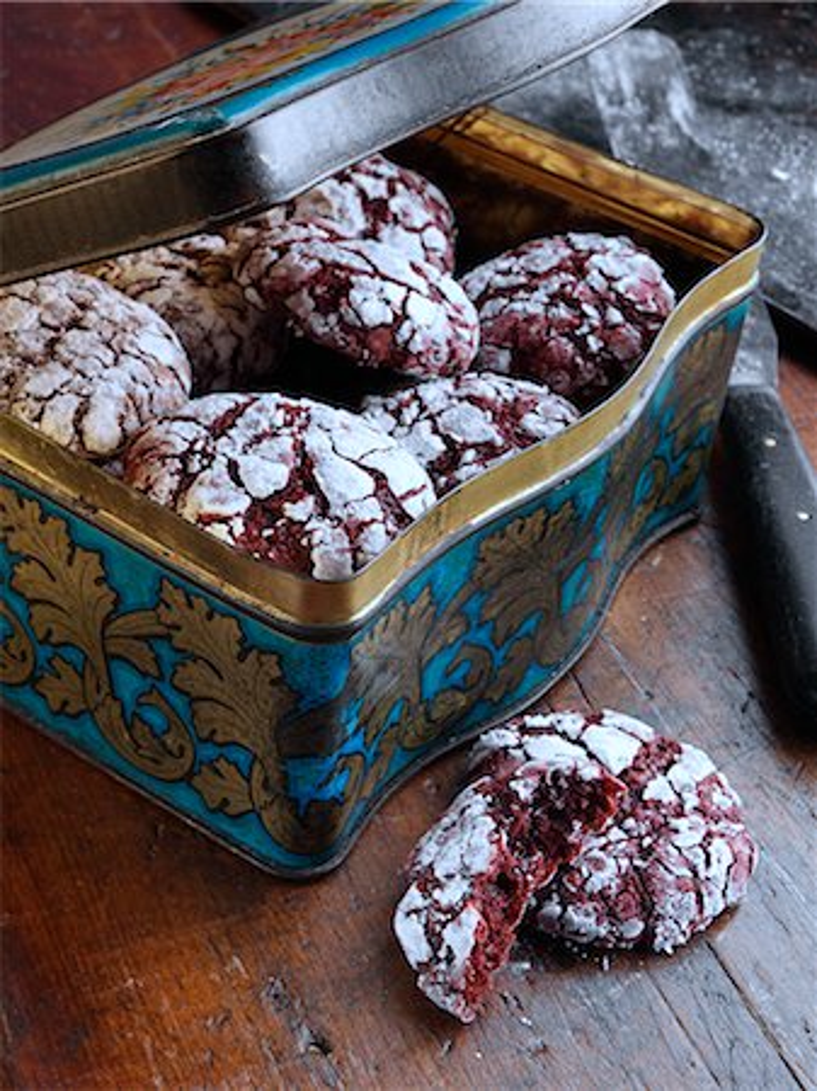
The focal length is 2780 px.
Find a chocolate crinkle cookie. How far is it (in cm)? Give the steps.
Pixel: (282, 481)
Edges: (132, 447), (425, 510)
Size in the image = √((425 − 132)² + (510 − 447)²) = 300 px
True size ≈ 6.3 cm
Distance = focal length × true size / size in the image = 2780 × 6.3 / 300 = 58.4 cm
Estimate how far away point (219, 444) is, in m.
0.59
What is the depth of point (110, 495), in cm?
57.6
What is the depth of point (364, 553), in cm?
57.3
